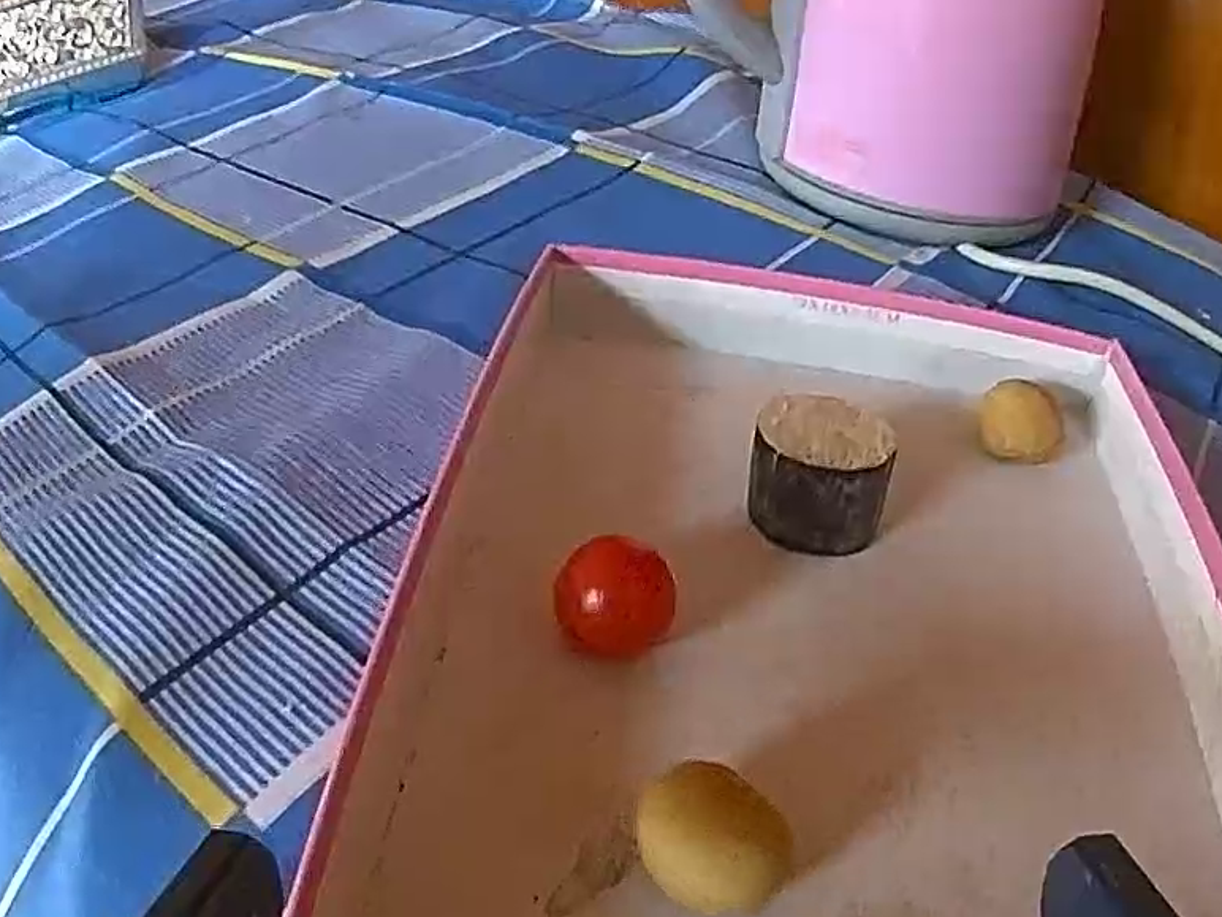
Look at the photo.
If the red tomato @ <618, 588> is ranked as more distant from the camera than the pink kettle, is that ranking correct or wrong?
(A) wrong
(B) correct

(A) wrong

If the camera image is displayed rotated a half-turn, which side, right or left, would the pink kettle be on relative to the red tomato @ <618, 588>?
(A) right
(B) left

(B) left

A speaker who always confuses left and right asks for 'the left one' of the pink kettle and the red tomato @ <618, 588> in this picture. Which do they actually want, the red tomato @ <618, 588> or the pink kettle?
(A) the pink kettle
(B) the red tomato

(A) the pink kettle

